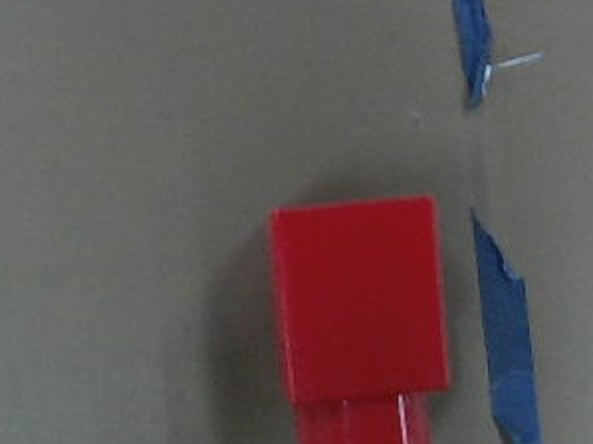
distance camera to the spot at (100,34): 205 millimeters
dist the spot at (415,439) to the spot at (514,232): 57 millimeters
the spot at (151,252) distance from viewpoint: 203 millimeters
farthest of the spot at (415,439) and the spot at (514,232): the spot at (514,232)
